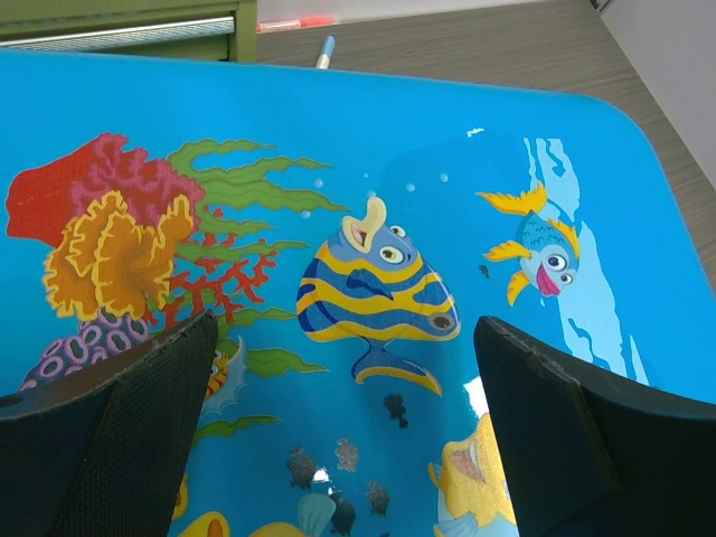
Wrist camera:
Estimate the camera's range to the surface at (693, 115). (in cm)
~61.8 cm
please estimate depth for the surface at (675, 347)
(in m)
~0.183 m
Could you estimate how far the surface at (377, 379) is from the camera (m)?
~0.152 m
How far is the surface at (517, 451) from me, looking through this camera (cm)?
~11.5 cm
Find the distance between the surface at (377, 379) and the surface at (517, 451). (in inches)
~2.0 in
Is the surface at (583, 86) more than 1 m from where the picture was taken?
Nope
